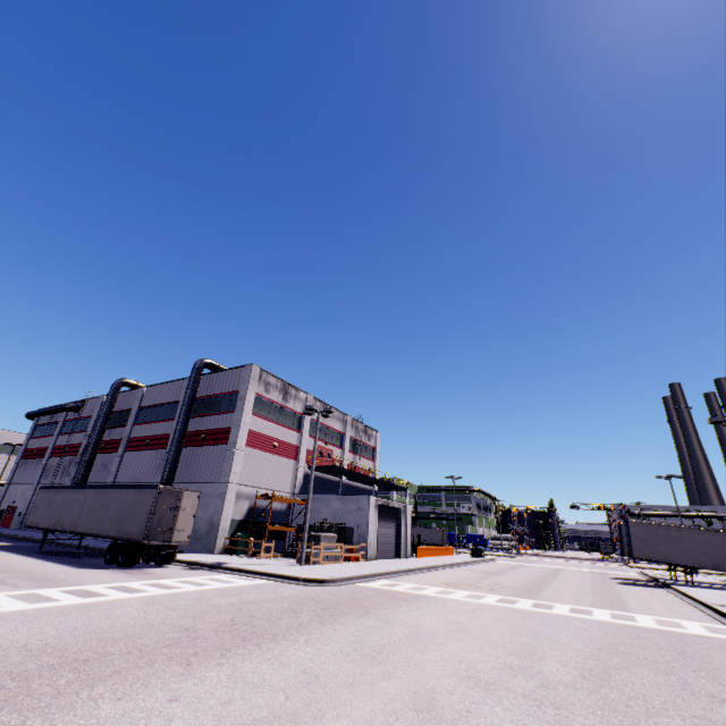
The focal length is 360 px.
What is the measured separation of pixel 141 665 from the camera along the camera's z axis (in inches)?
256

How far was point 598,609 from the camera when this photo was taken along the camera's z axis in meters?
15.3

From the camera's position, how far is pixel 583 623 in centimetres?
1243

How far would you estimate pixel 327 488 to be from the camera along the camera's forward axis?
38.9 m

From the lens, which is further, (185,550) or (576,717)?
(185,550)

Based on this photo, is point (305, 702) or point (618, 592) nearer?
point (305, 702)

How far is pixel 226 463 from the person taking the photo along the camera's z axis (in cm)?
2869

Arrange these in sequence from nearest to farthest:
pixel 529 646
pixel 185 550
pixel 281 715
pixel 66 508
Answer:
pixel 281 715 → pixel 529 646 → pixel 66 508 → pixel 185 550

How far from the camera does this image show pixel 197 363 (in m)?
33.4

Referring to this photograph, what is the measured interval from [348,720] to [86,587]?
12.9 m

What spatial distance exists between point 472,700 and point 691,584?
32.4 meters

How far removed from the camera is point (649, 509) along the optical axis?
76.4 meters

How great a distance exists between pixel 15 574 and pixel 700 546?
40.7m

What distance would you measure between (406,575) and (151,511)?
15.5 metres

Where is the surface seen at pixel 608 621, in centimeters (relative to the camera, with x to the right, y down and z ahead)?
(886, 931, 1309)

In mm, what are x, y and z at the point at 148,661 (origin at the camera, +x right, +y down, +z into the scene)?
(-3946, 5487, 6664)

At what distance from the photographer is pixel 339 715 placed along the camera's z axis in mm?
5207

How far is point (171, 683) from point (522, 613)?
12.5 meters

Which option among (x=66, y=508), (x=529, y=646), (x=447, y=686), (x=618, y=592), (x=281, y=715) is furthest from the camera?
(x=66, y=508)

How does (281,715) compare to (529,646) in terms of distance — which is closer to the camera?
(281,715)

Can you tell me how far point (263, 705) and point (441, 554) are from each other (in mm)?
42935

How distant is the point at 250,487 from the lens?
97.8 ft

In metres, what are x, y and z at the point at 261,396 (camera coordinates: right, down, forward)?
(-9.11, 3.00, 32.56)
